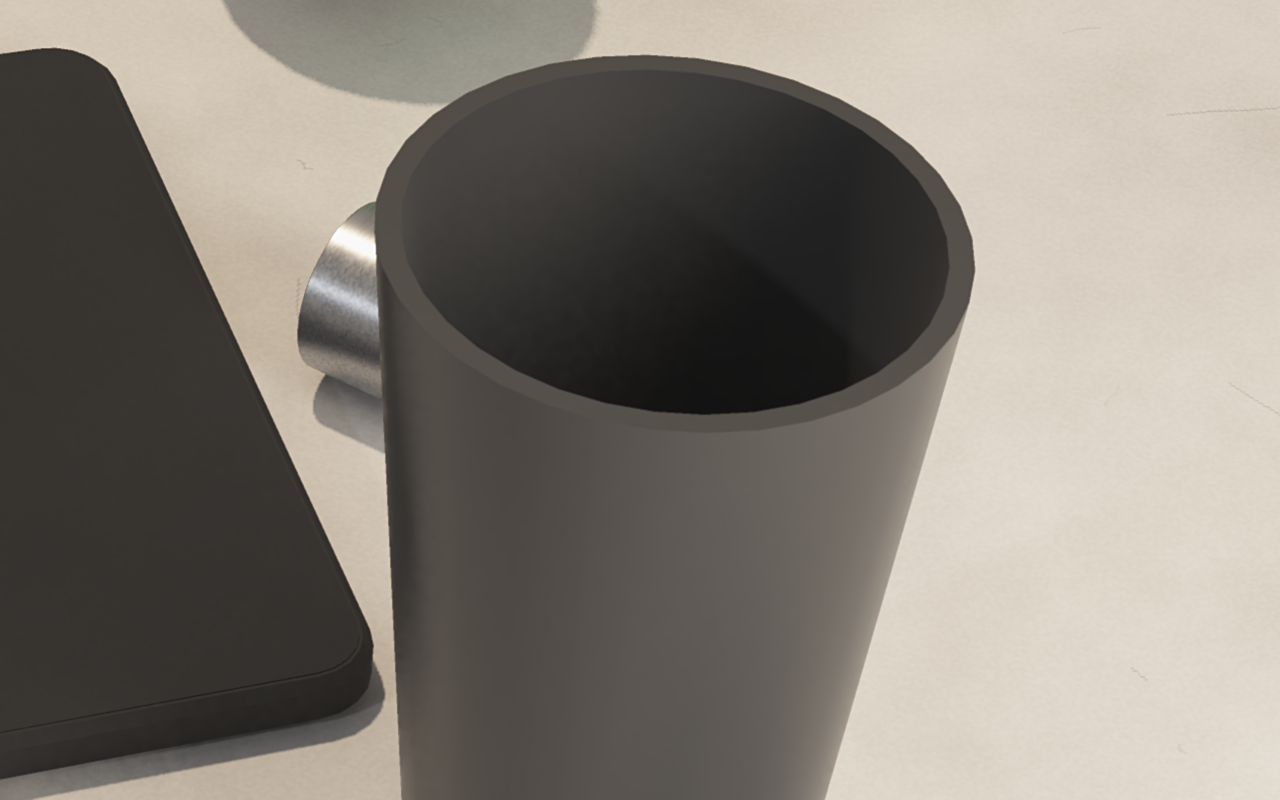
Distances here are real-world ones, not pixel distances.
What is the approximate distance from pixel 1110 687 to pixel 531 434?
161 millimetres

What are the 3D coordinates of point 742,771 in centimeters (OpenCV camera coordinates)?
(1.2, 4.4, 58.5)

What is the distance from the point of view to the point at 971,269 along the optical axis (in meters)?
0.565

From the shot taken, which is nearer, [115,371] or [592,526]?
[592,526]

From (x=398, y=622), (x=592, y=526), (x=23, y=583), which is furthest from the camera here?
(x=23, y=583)

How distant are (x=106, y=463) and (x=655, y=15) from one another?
0.148 meters

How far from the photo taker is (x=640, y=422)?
21.25 inches

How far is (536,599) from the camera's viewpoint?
563 millimetres

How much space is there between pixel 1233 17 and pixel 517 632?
0.277 metres

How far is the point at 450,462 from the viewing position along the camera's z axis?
558 mm

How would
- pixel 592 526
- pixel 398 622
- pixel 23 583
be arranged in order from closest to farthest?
pixel 592 526
pixel 398 622
pixel 23 583

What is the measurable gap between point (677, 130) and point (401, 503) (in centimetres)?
5.8

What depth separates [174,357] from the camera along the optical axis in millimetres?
705

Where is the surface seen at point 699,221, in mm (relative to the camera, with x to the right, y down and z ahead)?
(7, -22, 601)

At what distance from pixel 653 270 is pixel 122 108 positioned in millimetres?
166

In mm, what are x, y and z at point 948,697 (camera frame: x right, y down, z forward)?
(42, 41, 678)

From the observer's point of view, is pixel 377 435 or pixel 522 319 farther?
pixel 377 435

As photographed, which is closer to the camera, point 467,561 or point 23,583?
point 467,561

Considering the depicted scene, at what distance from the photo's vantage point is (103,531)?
2.217 feet

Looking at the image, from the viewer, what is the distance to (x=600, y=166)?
596 mm

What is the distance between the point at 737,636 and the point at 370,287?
14.8 centimetres

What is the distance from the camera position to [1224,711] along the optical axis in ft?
2.232

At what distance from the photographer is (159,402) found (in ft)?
2.288
